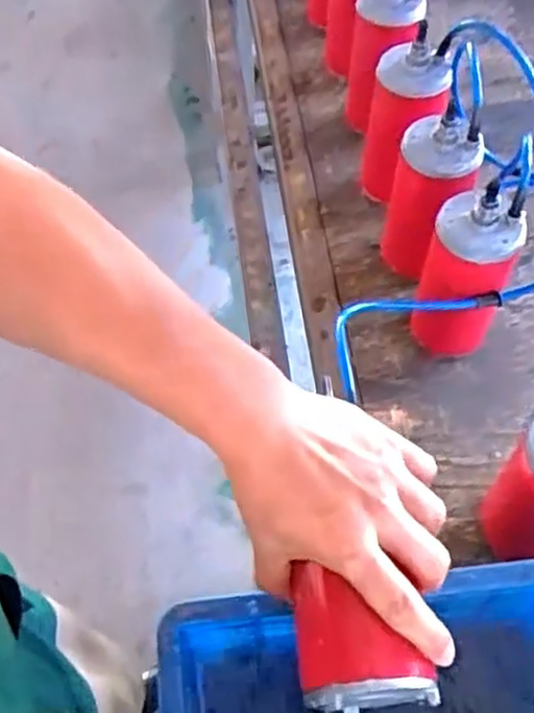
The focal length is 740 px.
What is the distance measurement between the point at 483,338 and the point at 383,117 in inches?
9.90

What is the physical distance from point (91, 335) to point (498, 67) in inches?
32.15

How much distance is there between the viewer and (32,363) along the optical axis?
154.6 centimetres

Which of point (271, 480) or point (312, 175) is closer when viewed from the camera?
point (271, 480)

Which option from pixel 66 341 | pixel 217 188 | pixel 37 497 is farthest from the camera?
pixel 217 188

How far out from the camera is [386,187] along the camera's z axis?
2.644 ft

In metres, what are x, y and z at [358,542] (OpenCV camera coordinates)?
(0.049, 0.100, 0.401)

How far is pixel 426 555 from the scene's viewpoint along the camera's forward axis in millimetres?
424

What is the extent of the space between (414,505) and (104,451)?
1.14 metres

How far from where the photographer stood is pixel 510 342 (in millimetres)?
761

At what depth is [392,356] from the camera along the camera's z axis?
0.76 metres

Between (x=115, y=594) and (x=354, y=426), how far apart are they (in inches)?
42.75

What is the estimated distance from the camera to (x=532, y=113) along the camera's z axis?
938 mm

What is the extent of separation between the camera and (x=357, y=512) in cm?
40.2

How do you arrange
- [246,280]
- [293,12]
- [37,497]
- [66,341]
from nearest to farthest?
1. [66,341]
2. [246,280]
3. [293,12]
4. [37,497]

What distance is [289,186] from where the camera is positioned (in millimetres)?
900

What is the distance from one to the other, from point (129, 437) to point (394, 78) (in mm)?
971

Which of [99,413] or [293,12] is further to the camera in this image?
[99,413]

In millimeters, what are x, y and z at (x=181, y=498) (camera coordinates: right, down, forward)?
(-167, 279, 1459)

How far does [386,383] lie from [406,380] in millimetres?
20

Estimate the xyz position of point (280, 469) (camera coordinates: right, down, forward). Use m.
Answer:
(0.007, 0.063, 0.412)

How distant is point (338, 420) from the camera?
0.44 meters

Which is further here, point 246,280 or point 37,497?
point 37,497
